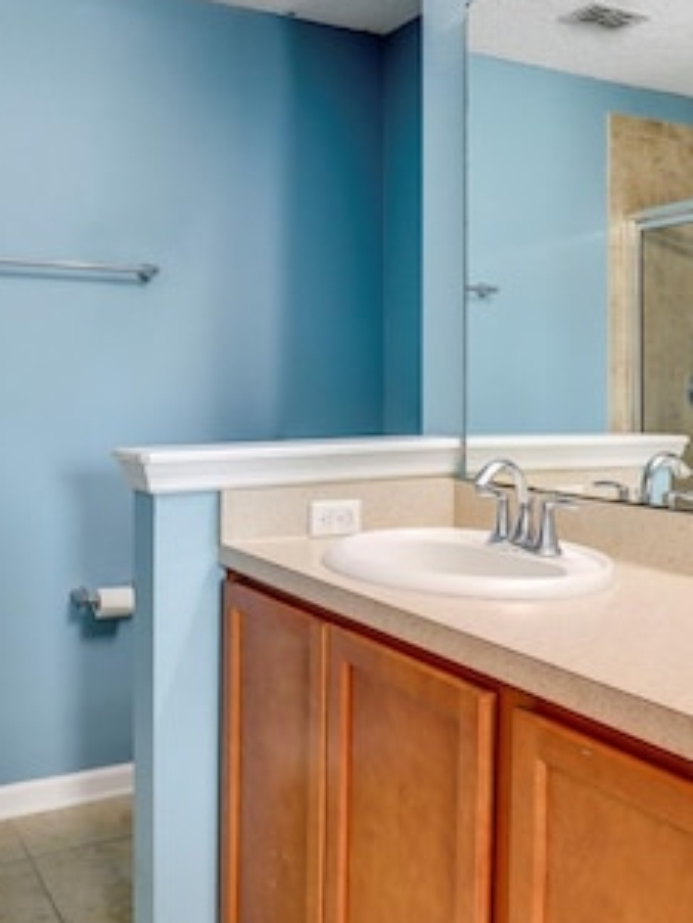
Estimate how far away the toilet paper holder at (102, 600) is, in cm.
240.6
